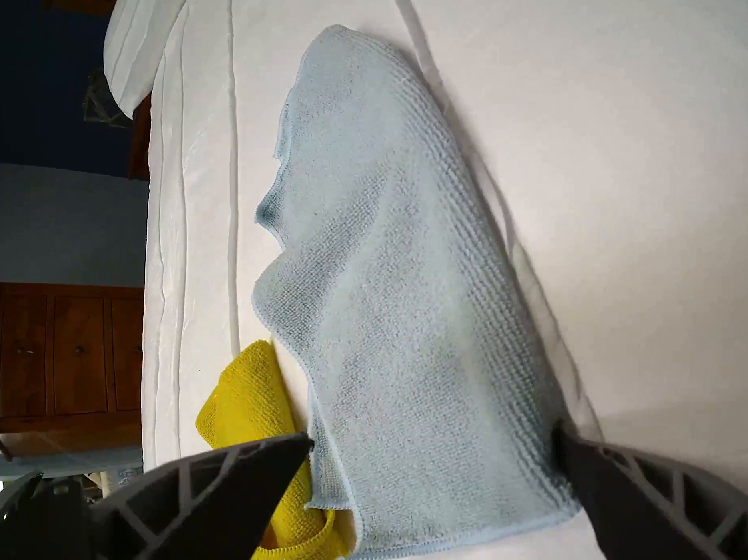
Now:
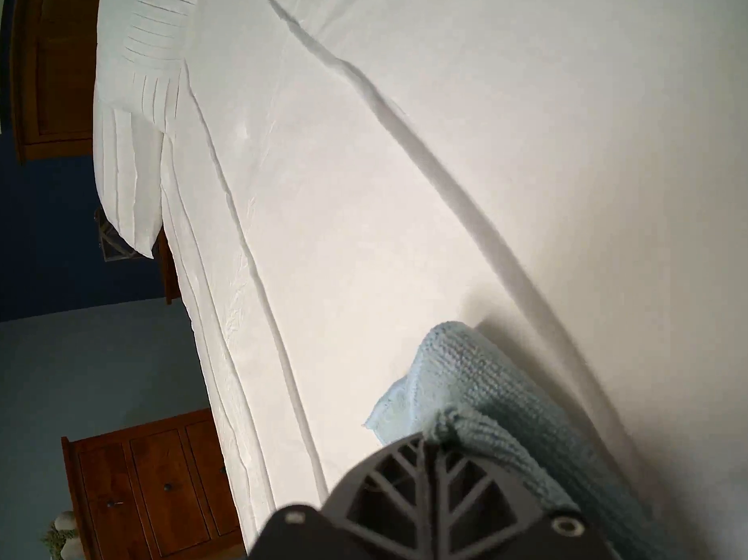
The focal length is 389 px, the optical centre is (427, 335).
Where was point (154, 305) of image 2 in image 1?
[116, 181]
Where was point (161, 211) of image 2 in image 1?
[155, 75]
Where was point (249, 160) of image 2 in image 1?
[259, 3]
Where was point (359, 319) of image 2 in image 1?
hidden
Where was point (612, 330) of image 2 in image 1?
[434, 4]
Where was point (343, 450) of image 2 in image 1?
[258, 190]
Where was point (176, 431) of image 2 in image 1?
[102, 301]
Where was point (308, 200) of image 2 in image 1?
[295, 12]
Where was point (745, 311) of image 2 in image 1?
out of view
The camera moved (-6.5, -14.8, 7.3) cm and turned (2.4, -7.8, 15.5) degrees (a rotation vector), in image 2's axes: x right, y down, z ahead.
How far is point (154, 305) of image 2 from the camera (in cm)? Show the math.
Match in image 1: (116, 181)
Lens distortion: too large to triangulate
Estimated depth ≈ 224.0 cm
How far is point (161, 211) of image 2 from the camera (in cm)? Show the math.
Match in image 1: (155, 75)
Lens distortion: too large to triangulate
Estimated depth ≈ 111.2 cm
